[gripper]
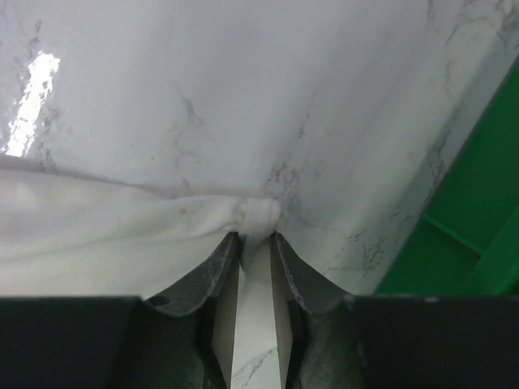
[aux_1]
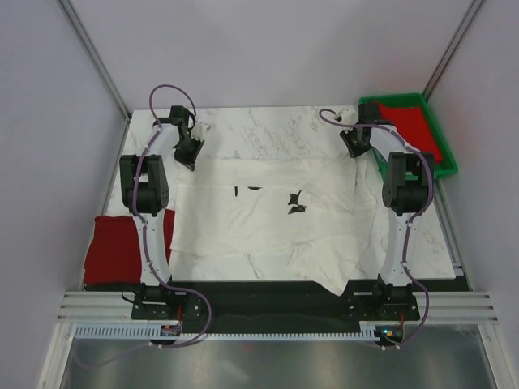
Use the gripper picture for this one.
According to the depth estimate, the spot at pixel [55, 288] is fourteen centimetres from the camera.
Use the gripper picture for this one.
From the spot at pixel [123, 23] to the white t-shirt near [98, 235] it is nine centimetres.
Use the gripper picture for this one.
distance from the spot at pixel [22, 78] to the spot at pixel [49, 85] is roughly one centimetre
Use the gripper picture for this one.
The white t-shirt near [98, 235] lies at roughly fourteen centimetres from the camera.
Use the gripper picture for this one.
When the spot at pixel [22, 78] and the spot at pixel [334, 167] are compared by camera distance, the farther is the spot at pixel [334, 167].
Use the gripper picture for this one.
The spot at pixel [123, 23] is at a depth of twelve centimetres.
